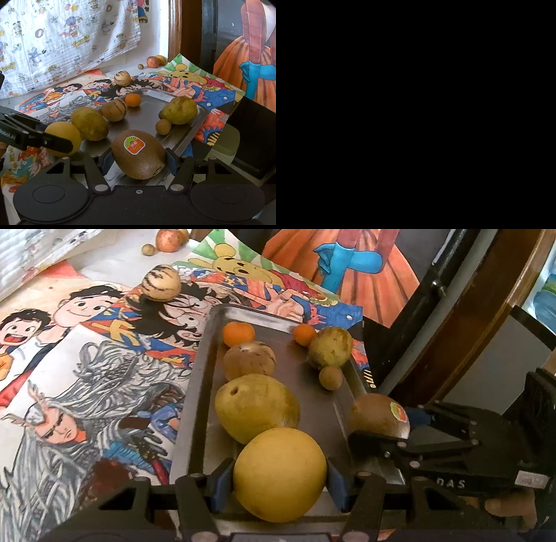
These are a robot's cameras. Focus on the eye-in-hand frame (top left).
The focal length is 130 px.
Could you work out the distance between the cartoon-print cloth @ (x=72, y=96) and the patterned white cloth @ (x=60, y=38), in mm? No need to be exact. Format: JSON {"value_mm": 234}
Not the length, the width: how wide is the brown kiwi @ (x=138, y=154), in mm? No need to be exact. Format: JSON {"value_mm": 56}
How far is the apple @ (x=152, y=62) from where the picture was taken, in mm? No need to be exact. Format: JSON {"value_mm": 573}
Find the depth of the patterned white cloth @ (x=60, y=38). In mm, please. No need to be exact. Format: JSON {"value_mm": 326}
which one closer to camera, the brown kiwi @ (x=138, y=154) or the cartoon-print cloth @ (x=72, y=96)? Format: JSON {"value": "brown kiwi"}
